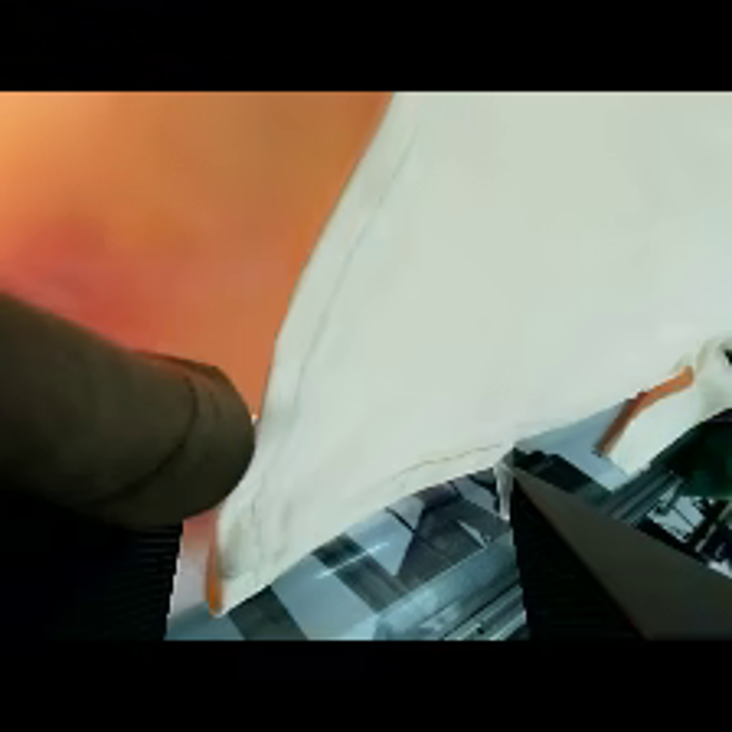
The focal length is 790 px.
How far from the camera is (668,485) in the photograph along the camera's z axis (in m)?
0.887

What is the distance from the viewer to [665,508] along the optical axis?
2.888 ft

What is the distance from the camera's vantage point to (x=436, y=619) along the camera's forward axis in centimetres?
47.3

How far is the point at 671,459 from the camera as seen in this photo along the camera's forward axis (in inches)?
35.48

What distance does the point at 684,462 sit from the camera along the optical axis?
3.051ft

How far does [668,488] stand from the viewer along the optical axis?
34.65 inches
